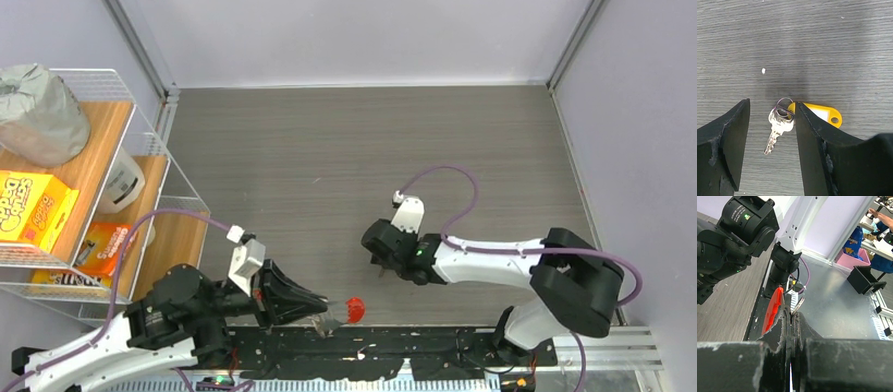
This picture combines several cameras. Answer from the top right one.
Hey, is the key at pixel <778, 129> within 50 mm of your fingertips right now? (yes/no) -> yes
